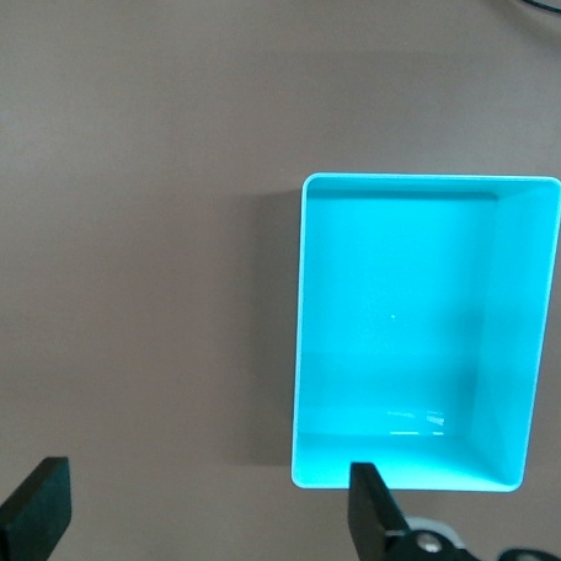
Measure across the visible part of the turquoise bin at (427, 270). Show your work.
Real size ≈ 25.2 cm
Opposite edges: (298, 327), (543, 337)
Apparent size = √((543 − 298)² + (337 − 327)²) = 245 px
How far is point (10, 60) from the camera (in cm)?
51.1
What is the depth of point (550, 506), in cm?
60.4
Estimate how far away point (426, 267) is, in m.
0.55
